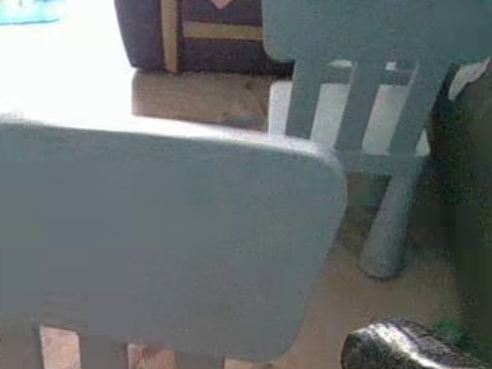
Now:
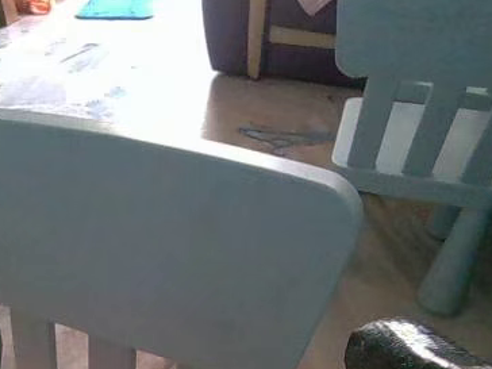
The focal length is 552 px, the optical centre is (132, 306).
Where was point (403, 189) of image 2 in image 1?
hidden
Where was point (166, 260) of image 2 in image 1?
[159, 248]
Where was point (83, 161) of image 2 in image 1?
[65, 157]
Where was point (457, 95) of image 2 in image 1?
[378, 72]
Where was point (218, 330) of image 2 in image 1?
[215, 311]
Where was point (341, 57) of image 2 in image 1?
[270, 42]
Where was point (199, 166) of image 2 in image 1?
[187, 151]
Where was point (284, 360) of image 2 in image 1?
[283, 332]
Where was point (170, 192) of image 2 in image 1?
[159, 179]
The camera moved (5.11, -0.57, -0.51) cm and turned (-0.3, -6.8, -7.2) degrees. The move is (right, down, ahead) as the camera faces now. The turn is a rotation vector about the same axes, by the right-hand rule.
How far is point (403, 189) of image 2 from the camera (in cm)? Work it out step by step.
In image 1: hidden, so can't triangulate
Depth: about 95.2 cm
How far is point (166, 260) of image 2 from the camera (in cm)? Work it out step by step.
In image 1: (159, 248)
Lens distortion: small
Without the rotation = (159, 248) rotated by (0.3, 6.8, 7.2) degrees = (233, 252)
Parallax in x = 233 - 166 = 67 px
Pixels from centre = 233 - 132 = 101 px
Depth = (focal length * move right - pixels from centre * move ahead) / parallax = (552 * 5.11 - 101 * (-0.51)) / 67 = (2820.72 - (-51.51)) / 67 = 2872.23 / 67 = 42.9 cm
